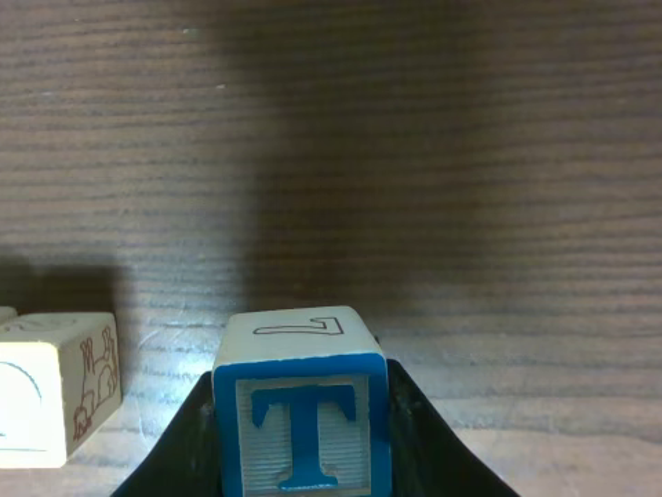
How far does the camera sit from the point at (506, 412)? 13 cm.
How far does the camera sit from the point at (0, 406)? 9 cm.
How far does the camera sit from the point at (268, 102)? 12 cm.
